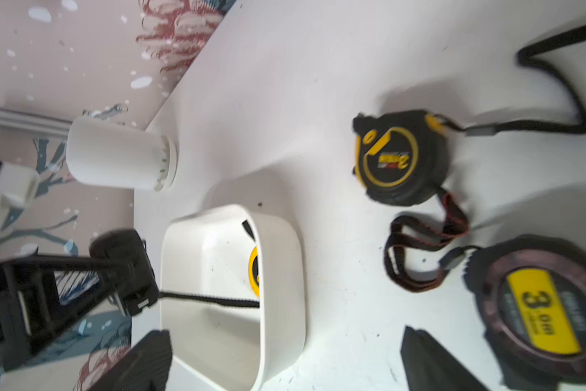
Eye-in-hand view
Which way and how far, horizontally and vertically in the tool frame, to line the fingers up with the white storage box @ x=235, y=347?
left 0.064 metres and down 0.237 metres

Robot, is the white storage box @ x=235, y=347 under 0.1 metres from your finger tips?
no

